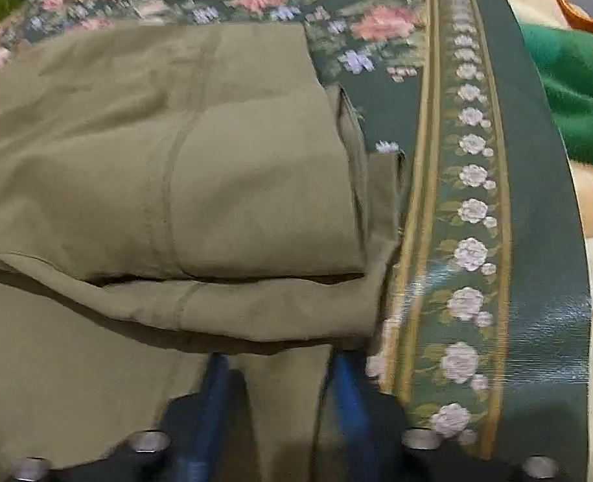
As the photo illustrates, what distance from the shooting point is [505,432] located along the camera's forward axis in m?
0.10

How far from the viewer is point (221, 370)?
118 mm

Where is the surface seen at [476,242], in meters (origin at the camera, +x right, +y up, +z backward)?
(0.063, 0.000, -0.130)

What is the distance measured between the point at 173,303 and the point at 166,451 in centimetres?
7.3

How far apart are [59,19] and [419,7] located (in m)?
0.55

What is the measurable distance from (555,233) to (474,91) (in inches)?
3.95

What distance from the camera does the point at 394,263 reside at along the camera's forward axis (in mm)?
137

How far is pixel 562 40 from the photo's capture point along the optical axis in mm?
199

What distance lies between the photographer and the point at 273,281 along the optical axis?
5.78 inches

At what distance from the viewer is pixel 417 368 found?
11.3 centimetres

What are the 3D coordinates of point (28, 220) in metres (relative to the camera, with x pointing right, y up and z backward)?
(-0.130, 0.012, -0.165)

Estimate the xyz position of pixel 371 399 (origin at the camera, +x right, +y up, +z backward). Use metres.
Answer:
(0.020, -0.042, -0.100)

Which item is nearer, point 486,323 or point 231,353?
point 486,323

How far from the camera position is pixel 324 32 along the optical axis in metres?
0.29

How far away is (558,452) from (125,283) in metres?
0.17

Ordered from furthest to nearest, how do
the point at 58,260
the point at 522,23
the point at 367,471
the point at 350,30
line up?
the point at 350,30
the point at 522,23
the point at 58,260
the point at 367,471

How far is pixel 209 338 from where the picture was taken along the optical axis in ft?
0.47

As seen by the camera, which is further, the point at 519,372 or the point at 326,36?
the point at 326,36

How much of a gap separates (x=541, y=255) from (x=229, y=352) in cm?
11.5

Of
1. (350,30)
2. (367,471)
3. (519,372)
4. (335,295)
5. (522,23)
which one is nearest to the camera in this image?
(367,471)

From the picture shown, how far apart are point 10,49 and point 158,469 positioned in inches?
27.18

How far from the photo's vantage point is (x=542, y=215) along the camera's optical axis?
0.421 feet

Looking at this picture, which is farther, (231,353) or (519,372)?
(231,353)
